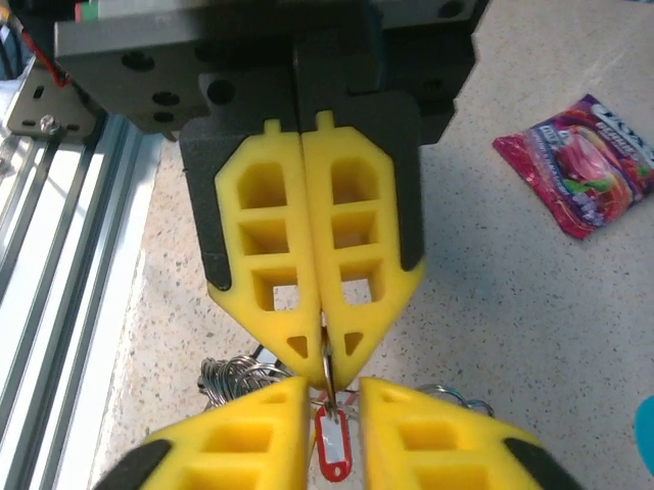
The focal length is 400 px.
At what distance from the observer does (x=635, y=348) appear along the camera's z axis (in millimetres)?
337

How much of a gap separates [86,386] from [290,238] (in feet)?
0.838

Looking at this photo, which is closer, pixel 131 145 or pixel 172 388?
pixel 172 388

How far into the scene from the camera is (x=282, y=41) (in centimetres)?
8.8

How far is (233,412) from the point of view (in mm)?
73

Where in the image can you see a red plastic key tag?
(332, 446)

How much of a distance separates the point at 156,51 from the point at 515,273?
13.41 inches

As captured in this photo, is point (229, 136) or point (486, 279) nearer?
point (229, 136)

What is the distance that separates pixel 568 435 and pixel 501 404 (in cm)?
5.5

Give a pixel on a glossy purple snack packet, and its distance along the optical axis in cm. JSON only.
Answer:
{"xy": [585, 163], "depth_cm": 38.3}

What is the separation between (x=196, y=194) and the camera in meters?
0.089

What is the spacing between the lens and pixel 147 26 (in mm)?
85

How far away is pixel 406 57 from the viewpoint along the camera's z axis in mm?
112

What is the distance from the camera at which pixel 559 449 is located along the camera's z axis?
29.4cm

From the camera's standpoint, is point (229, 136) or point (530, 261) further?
point (530, 261)

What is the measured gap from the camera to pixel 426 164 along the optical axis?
15.34 inches

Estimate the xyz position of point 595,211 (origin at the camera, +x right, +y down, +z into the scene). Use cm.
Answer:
(24.7, -3.5, 36.7)

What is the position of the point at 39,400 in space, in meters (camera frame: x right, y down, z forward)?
(-0.191, 0.100, 0.262)

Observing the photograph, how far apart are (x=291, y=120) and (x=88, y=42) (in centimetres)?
4.6
